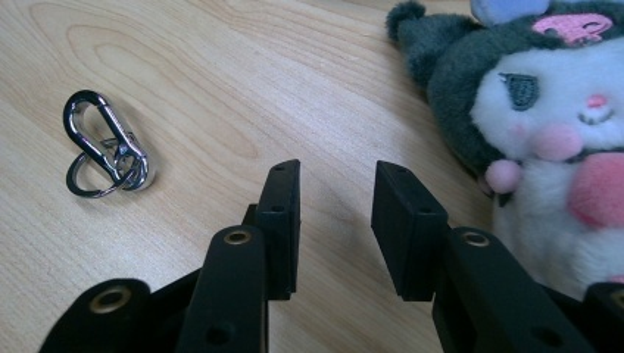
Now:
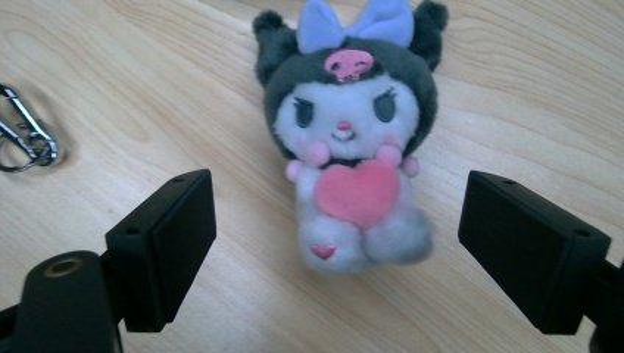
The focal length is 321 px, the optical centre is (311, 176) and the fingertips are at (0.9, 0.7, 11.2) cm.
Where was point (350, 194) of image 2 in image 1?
out of view
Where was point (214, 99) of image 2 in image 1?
[338, 106]
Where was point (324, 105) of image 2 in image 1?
[560, 74]
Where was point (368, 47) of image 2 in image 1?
[591, 8]
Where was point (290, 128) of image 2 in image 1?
[502, 113]
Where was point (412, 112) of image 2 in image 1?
out of view
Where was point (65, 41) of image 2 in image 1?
[160, 52]
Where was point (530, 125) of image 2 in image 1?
out of view
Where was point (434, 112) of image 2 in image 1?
out of view
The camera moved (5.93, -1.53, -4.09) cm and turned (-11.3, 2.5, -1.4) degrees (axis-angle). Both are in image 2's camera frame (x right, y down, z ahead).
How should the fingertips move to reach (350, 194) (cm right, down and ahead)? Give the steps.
In image 1: out of view, so can't triangulate
Estimated depth ≈ 11.2 cm
Right of the camera = (x - centre x) × depth / focal length = (350 - 311) × 11.2 / 321 = 1.4 cm
Down from the camera = (y - centre y) × depth / focal length = (194 - 176) × 11.2 / 321 = 0.6 cm
Offset = (right, down, depth) - fingertips = (1.4, 0.6, 11.2) - (0.9, 0.7, 11.2) = (0.5, -0.1, 0.0) cm
Would the fingertips close on that exact spot? yes
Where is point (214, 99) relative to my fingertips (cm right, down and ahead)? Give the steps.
In image 1: (338, 106)
Lens distortion: small
Without the rotation = (338, 106) rotated by (11.3, -2.5, 1.4) degrees = (328, 37)
Shift in x = 328 - 214 = 114 px
Pixels from centre = 328 - 311 = 17 px
Depth = (focal length × move right - pixels from centre × move ahead) / shift = (321 × 5.93 - 17 × (-4.09)) / 114 = (1903.53 - (-69.53)) / 114 = 1973.06 / 114 = 17.3 cm
Right of the camera = (x - centre x) × depth / focal length = (214 - 311) × 17.3 / 321 = -5.2 cm
Down from the camera = (y - centre y) × depth / focal length = (99 - 176) × 17.3 / 321 = -4.1 cm
Offset = (right, down, depth) - fingertips = (-5.2, -4.1, 17.3) - (0.9, 0.7, 11.2) = (-6.1, -4.8, 6.1) cm
Would the fingertips close on that exact spot? no
